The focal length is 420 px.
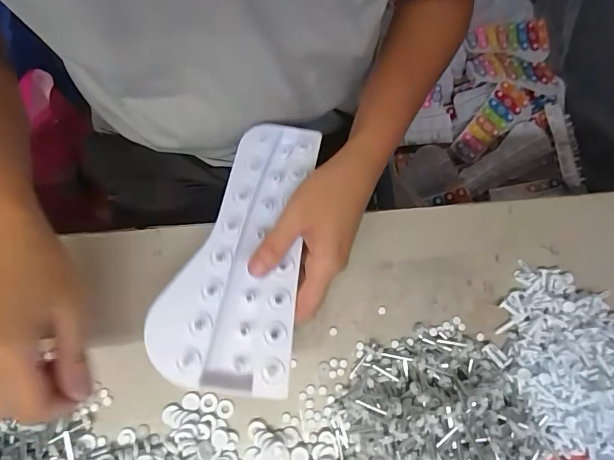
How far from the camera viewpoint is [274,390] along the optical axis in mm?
317

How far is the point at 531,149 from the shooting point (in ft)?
3.234

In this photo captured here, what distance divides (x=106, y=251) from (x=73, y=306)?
9.3 centimetres

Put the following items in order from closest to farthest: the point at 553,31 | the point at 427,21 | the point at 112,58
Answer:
the point at 112,58, the point at 427,21, the point at 553,31

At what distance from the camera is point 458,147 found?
1.006 meters

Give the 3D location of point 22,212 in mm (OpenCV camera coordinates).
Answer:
(-208, -13, 305)

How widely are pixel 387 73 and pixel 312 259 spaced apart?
190 mm

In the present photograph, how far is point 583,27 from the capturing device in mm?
999

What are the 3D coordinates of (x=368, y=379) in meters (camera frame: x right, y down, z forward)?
(0.056, 0.136, 0.379)

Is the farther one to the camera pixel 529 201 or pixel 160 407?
pixel 529 201

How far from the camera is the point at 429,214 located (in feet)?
1.396

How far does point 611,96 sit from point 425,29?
2.609 feet

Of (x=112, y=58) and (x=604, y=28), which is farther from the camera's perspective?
(x=604, y=28)

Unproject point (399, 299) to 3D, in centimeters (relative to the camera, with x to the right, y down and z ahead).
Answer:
(9.1, 6.9, 41.1)

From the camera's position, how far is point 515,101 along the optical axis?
3.336ft

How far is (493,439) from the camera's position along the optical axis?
0.342 metres

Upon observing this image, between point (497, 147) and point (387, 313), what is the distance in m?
0.764

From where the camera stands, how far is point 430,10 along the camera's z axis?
1.322 ft

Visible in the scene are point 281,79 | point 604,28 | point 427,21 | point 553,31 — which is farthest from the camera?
point 553,31

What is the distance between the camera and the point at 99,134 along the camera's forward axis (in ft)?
1.755

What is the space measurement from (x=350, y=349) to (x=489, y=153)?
2.595 feet

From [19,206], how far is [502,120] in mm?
1013

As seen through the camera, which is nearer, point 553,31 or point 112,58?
point 112,58
